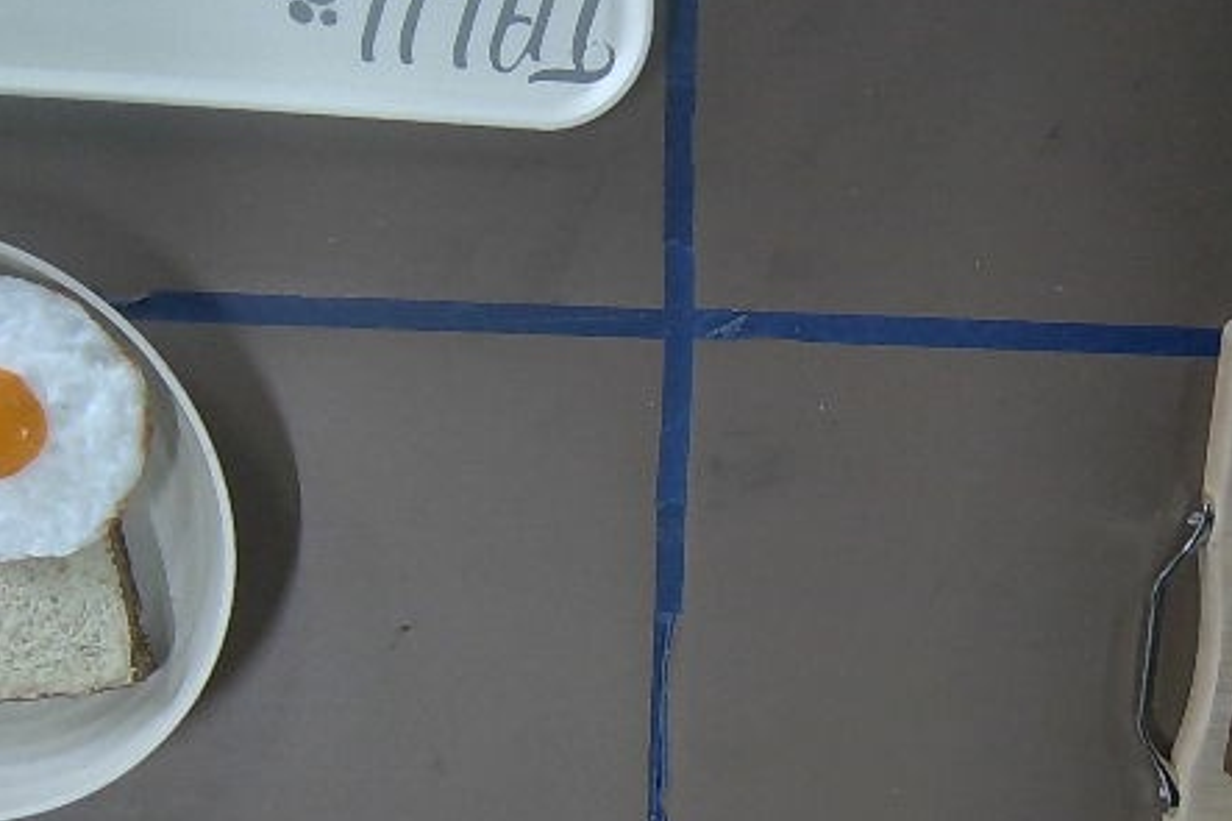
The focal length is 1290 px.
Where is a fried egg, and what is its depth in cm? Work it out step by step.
Pixel: (1, 404)
Opposite edges: (4, 276), (4, 558)
Size in the image = 558 − 276 = 282 px
Real size ≈ 8.9 cm
Depth = focal length × real size ÷ size in the image = 1290 × 8.9 ÷ 282 = 40.7 cm
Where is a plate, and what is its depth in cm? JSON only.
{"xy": [1, 761], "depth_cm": 44.5}
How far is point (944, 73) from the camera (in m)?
0.424
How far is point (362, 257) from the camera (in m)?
0.427
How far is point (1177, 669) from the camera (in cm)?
47.5
